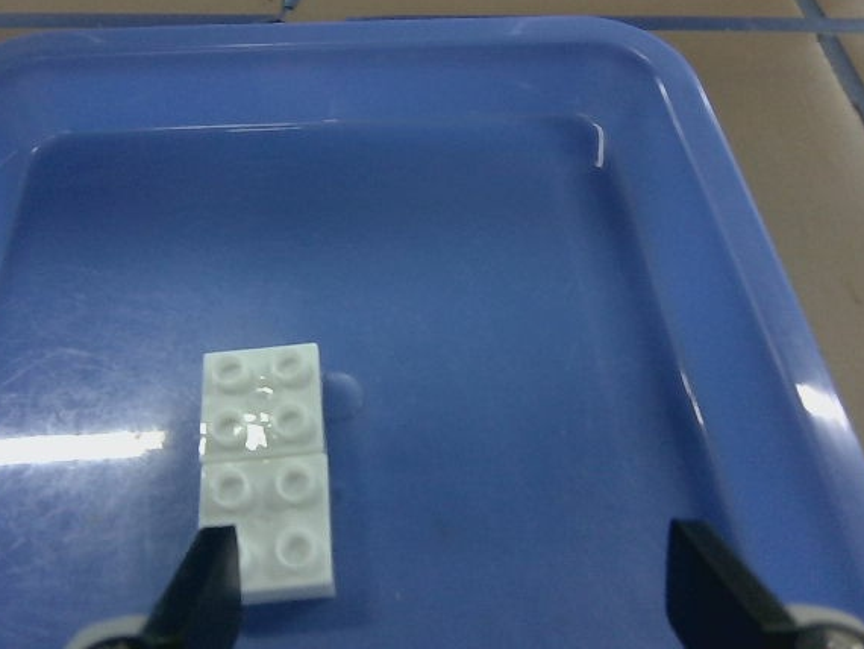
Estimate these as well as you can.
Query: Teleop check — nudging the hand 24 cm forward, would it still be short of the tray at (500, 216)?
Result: no
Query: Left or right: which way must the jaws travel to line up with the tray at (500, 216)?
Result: right
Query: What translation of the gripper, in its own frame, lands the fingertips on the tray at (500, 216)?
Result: right: 2.5 cm, up: 7.2 cm, forward: 10.0 cm
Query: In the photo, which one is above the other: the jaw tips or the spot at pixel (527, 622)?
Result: the jaw tips
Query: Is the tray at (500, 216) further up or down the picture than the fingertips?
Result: up
